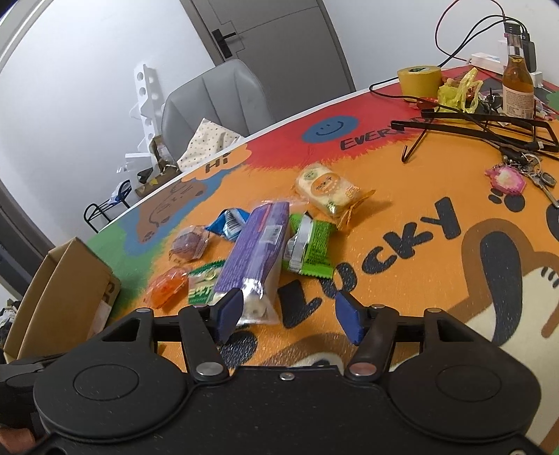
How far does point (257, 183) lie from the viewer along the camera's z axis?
1.182 feet

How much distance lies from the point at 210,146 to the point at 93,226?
5.810 feet

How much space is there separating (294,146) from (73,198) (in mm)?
2553

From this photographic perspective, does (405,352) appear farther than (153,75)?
No

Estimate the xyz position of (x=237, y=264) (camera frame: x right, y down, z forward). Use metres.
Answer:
(-0.040, 0.026, 0.202)

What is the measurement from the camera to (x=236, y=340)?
0.197 metres

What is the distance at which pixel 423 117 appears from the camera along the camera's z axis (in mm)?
318

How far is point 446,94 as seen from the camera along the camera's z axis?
0.280 meters

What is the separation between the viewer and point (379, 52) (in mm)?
1094

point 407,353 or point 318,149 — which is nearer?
point 407,353

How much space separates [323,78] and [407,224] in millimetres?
1881

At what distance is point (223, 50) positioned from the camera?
1.456m

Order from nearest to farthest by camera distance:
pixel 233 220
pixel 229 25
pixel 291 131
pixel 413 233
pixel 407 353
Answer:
pixel 407 353
pixel 413 233
pixel 233 220
pixel 291 131
pixel 229 25

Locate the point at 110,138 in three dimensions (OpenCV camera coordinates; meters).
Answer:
(-1.421, -0.740, 1.648)

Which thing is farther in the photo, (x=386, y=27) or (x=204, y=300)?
(x=386, y=27)

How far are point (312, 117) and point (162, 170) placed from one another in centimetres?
154.1

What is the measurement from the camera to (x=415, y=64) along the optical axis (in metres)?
0.859

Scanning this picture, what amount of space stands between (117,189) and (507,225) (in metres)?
2.195

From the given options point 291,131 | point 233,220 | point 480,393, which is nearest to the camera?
point 480,393

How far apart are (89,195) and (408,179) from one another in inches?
102.09

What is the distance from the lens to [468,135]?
0.249 m

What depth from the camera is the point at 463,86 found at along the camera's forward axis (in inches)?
10.11

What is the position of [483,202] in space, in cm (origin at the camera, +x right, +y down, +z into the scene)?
(17.8, -2.6, 18.8)
